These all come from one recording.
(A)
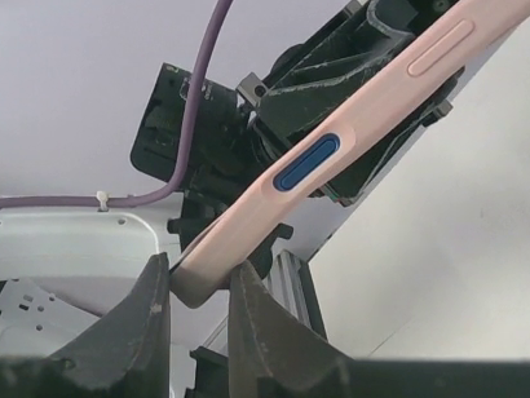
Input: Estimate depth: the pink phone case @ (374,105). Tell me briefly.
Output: Approximately 12.6 centimetres.
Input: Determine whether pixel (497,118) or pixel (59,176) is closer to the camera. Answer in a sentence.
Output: Pixel (497,118) is closer.
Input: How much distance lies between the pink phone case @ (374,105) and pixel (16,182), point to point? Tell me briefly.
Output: approx 69.3 centimetres
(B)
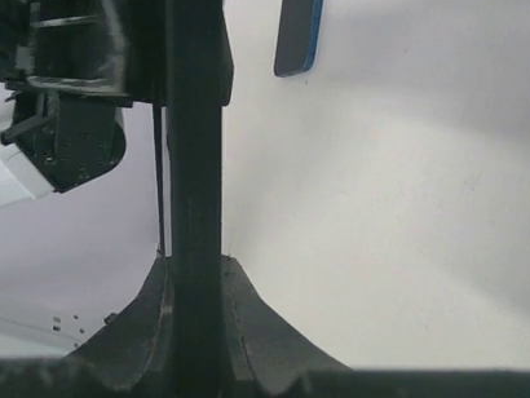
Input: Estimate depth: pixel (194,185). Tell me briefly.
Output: Close to 10.8 centimetres.
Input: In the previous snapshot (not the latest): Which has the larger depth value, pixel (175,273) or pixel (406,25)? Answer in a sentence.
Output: I think pixel (406,25).
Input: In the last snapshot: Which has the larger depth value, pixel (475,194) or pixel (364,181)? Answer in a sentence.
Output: Pixel (364,181) is farther.
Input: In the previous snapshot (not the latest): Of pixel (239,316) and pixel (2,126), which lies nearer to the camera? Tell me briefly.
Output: Pixel (239,316), it seems.
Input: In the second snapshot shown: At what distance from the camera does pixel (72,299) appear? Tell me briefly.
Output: Maybe 84.2 centimetres.
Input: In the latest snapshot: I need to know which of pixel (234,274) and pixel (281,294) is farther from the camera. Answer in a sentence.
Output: Pixel (281,294) is more distant.
